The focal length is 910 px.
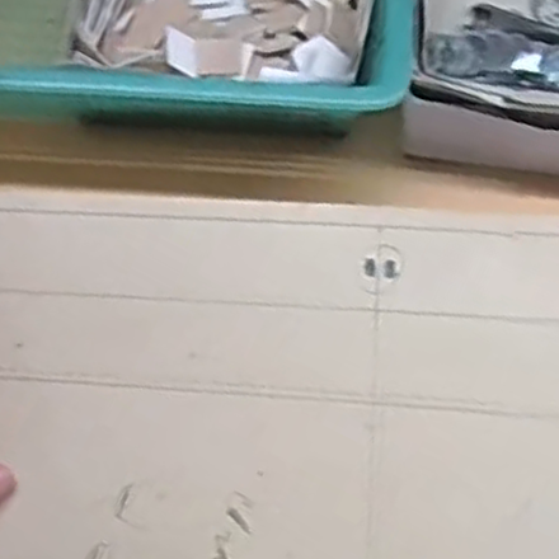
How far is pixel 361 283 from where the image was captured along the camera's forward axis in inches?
15.28

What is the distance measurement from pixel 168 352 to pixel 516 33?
205 millimetres

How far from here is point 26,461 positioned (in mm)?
366

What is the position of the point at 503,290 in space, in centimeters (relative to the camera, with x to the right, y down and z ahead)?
(9.4, 0.4, 38.4)

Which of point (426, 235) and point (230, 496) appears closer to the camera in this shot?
point (230, 496)

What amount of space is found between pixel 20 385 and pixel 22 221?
0.079 metres

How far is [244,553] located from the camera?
351 mm

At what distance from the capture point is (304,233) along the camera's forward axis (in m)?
0.400

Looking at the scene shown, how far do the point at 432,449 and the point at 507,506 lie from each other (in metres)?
0.035

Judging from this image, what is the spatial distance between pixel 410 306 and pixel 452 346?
0.024 metres

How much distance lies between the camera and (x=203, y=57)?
0.409 metres

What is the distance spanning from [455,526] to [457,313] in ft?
0.282

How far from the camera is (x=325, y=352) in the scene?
37.7 cm

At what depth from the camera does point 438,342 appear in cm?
37.6

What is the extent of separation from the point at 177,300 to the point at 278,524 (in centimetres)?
10.4

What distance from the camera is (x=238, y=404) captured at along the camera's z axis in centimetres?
37.3

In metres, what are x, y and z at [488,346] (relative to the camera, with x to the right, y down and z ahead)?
(0.085, 0.027, 0.376)

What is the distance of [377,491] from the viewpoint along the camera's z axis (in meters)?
0.355

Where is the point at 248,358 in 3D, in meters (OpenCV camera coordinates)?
(-0.013, 0.033, 0.380)

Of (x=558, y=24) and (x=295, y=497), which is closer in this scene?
(x=295, y=497)

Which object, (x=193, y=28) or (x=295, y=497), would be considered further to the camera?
(x=193, y=28)
